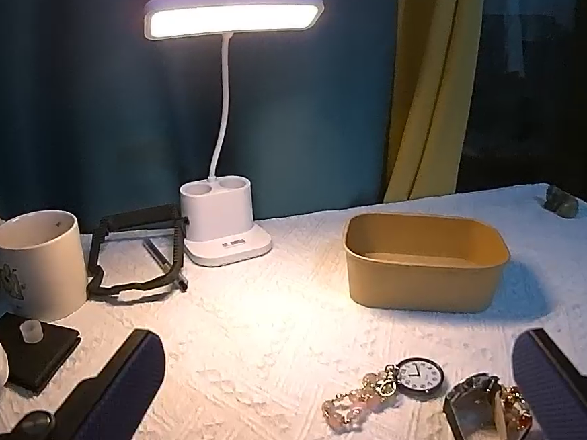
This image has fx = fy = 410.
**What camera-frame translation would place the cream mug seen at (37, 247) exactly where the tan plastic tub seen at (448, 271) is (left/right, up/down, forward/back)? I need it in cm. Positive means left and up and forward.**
[-37, -2, +7]

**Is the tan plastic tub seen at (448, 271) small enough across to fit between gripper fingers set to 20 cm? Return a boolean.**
true

